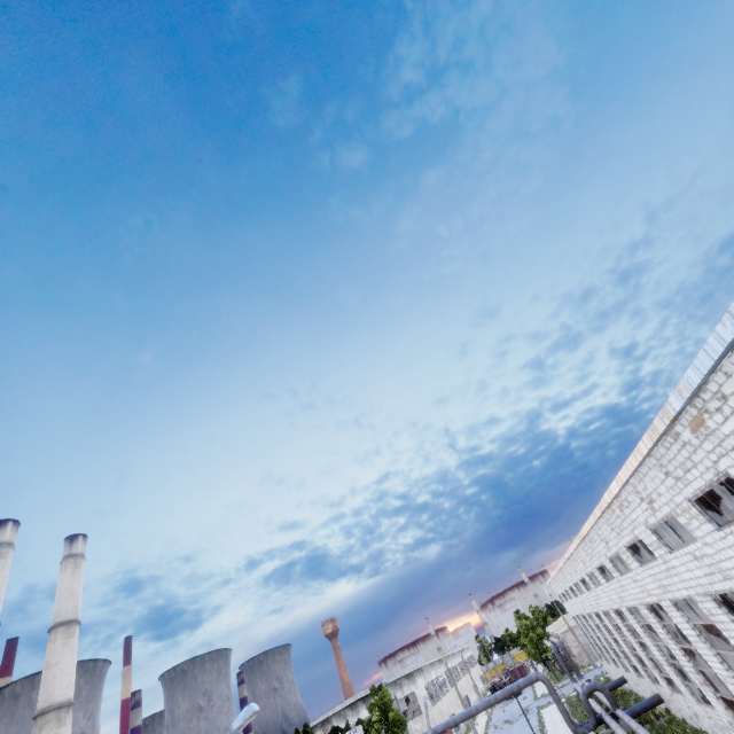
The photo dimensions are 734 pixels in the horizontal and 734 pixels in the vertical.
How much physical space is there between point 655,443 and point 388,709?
4198 centimetres

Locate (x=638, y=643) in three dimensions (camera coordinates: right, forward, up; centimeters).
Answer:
(1935, 2619, -1976)

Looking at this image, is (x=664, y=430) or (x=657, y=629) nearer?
(x=664, y=430)

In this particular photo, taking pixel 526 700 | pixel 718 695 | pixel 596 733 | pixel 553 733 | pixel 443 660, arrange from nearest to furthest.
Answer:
pixel 718 695 < pixel 596 733 < pixel 553 733 < pixel 526 700 < pixel 443 660

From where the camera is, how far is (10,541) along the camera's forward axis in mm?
33000

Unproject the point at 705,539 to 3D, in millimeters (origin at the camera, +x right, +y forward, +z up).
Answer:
(10995, 11906, -5600)

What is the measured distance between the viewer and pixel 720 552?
11.5 meters

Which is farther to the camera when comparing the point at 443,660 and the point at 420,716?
the point at 443,660

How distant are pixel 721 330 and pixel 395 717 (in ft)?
157

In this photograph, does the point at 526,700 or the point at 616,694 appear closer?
the point at 616,694

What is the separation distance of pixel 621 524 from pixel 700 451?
9756 mm

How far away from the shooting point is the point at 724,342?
7348mm

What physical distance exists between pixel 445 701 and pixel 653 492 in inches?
2523

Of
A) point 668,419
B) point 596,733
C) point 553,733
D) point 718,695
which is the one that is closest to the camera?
point 668,419

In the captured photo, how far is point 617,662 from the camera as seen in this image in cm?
3616

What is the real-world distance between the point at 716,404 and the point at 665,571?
38.2 ft

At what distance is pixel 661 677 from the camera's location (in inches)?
983

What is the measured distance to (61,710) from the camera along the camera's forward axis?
29.9m

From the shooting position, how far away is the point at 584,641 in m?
61.1

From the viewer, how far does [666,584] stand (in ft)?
53.8

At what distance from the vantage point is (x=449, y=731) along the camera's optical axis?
23.9 metres

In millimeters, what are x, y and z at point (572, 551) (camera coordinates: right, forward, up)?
(15654, 27906, -13997)

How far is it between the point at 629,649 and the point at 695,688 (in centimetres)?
862
